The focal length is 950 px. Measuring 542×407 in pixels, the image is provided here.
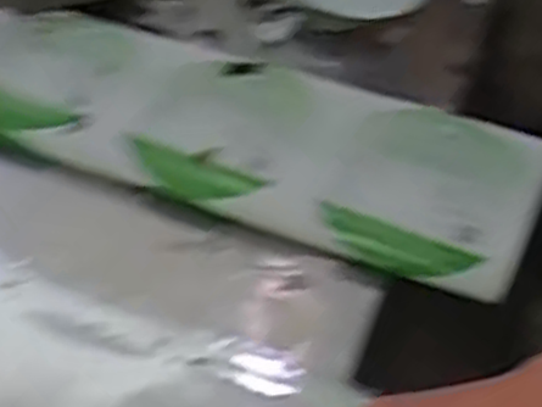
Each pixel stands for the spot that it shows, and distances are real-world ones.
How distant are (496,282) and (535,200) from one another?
0.198 feet

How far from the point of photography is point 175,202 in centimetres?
70.8

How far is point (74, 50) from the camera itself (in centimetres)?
76.9

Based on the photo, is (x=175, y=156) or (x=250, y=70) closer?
(x=175, y=156)

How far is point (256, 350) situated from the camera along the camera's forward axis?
61.7 cm

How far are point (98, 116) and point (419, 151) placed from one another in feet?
0.802

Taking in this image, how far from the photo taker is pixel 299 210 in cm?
69.1

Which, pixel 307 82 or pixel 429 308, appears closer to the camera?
pixel 429 308

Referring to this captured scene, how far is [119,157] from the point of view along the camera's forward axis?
0.715 meters

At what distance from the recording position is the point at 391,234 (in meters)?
0.674

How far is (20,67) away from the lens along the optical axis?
29.25 inches

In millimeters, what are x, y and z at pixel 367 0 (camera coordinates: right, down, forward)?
(99, -210, 1003)

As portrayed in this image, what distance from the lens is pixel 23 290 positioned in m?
0.633

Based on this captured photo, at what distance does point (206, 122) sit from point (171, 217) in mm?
101

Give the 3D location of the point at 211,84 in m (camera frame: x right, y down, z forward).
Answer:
(-0.049, -0.097, 0.781)

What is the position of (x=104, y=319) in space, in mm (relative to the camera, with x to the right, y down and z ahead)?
(-112, 78, 624)

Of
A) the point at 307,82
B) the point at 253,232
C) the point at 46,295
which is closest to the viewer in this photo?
the point at 46,295

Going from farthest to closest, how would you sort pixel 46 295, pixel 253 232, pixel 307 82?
pixel 307 82 > pixel 253 232 > pixel 46 295

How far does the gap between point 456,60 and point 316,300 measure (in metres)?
0.342

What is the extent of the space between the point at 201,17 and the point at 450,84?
0.789 feet

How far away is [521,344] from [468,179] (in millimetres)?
119

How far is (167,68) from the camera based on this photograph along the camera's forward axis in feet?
2.586
